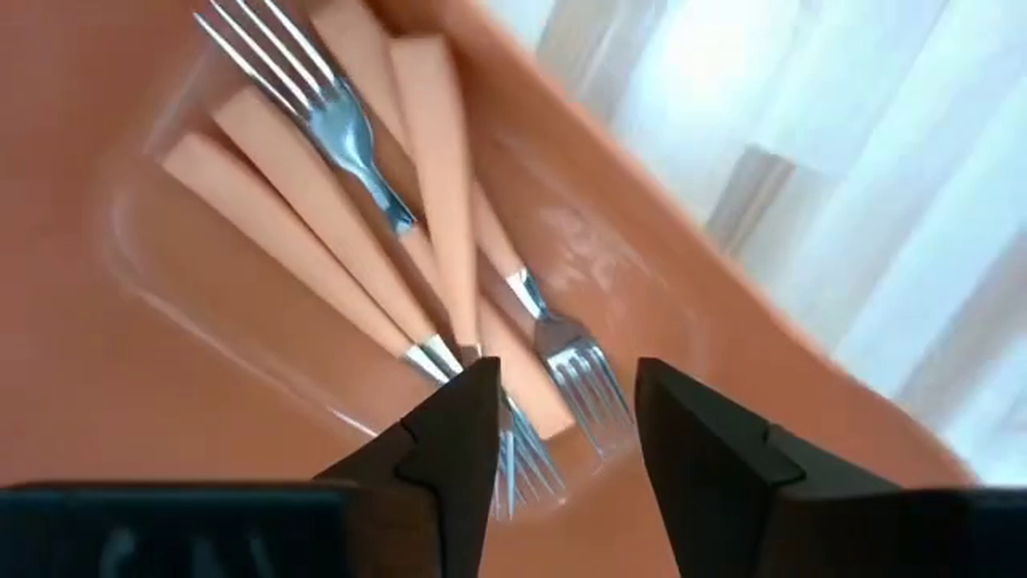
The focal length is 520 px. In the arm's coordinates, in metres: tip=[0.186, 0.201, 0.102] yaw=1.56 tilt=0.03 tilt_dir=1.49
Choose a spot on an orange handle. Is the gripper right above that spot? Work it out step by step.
Orange handle: at (198, 162)
Going straight down, the gripper lands at: (539, 243)
Gap right in the image ≈ -0.123 m
Gap up in the image ≈ 0.034 m
Image right, in the arm's axes = (cos(yaw), sin(yaw)) = (cos(1.56), sin(1.56)) = (0.011, 1.000)
Image up, in the arm's axes = (-sin(yaw), cos(yaw)) = (-1.000, 0.011)
Move = gap right * image right + gap up * image up = -0.123 * (0.011, 1.000) + 0.034 * (-1.000, 0.011) = (-0.035, -0.123) m
Target = tip + move = (0.186, 0.201) + (-0.035, -0.123) = (0.151, 0.078) m
Length of the move = sqrt((-0.035)^2 + (-0.123)^2) = 0.128 m
Lined up (within 0.02 m)? 0.128 >= 0.02, so no
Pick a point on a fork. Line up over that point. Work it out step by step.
Fork: at (315, 101)
Going straight down, the gripper lands at: (539, 243)
Gap right in the image ≈ -0.081 m
Gap up in the image ≈ 0.054 m
Image right, in the arm's axes = (cos(yaw), sin(yaw)) = (cos(1.56), sin(1.56)) = (0.011, 1.000)
Image up, in the arm's axes = (-sin(yaw), cos(yaw)) = (-1.000, 0.011)
Move = gap right * image right + gap up * image up = -0.081 * (0.011, 1.000) + 0.054 * (-1.000, 0.011) = (-0.055, -0.080) m
Target = tip + move = (0.186, 0.201) + (-0.055, -0.080) = (0.131, 0.121) m
Length of the move = sqrt((-0.055)^2 + (-0.080)^2) = 0.097 m
Already lined up (within 0.02 m)? 0.097 >= 0.02, so no
